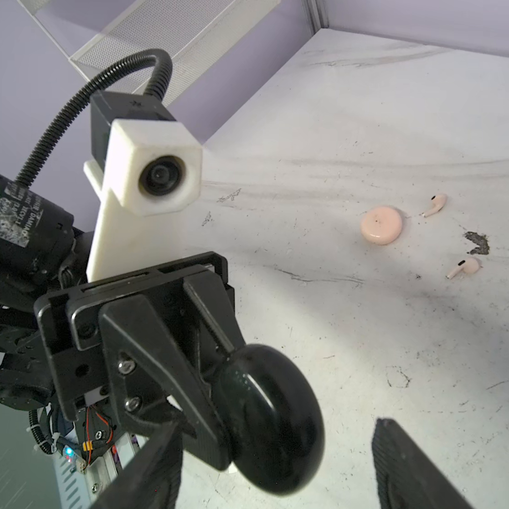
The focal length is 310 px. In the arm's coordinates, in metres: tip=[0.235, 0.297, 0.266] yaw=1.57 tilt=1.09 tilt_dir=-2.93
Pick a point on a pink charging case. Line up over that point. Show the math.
Pink charging case: at (380, 225)
Going straight down, the gripper lands at: (277, 438)
Gap right in the picture ≈ 0.054 m
Gap up in the picture ≈ 0.237 m
Picture right, in the arm's axes = (cos(yaw), sin(yaw)) = (cos(1.57), sin(1.57)) = (0.001, 1.000)
Picture up, in the arm's axes = (-sin(yaw), cos(yaw)) = (-1.000, 0.001)
Move = gap right * picture right + gap up * picture up = 0.054 * (0.001, 1.000) + 0.237 * (-1.000, 0.001) = (-0.237, 0.054) m
Target = tip + move = (0.235, 0.297) + (-0.237, 0.054) = (-0.002, 0.351) m
Length of the move = sqrt((-0.237)^2 + 0.054^2) = 0.243 m
Lined up to begin with (within 0.02 m)? 0.243 >= 0.02, so no
